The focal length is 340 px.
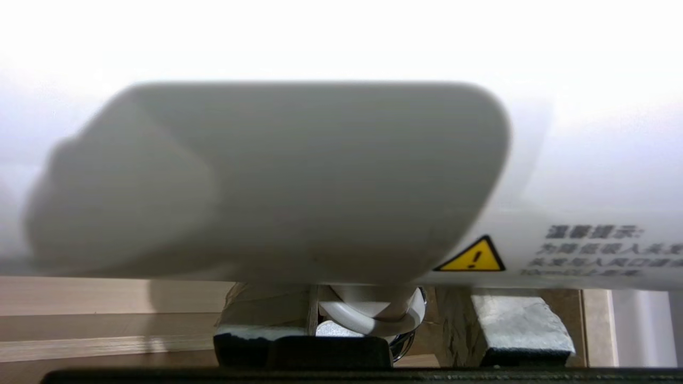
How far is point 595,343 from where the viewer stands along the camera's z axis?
33.6 cm
